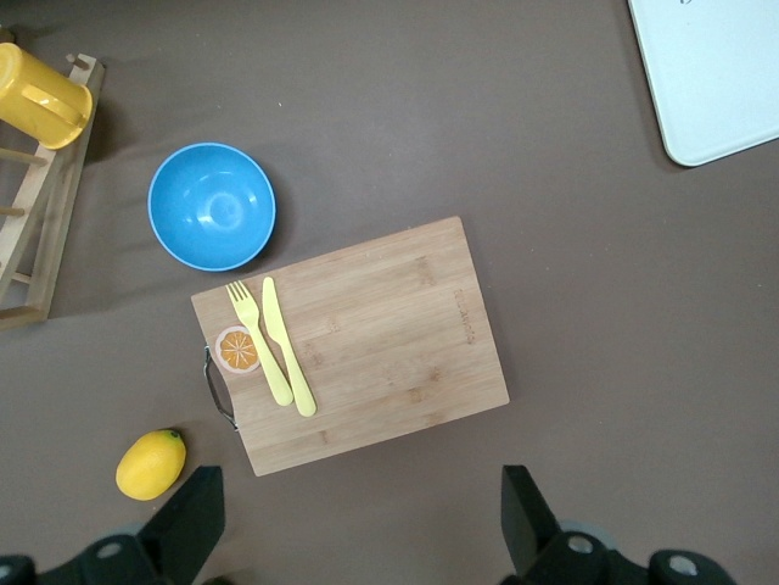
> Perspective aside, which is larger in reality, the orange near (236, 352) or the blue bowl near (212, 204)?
the blue bowl
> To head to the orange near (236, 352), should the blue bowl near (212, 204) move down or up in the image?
down
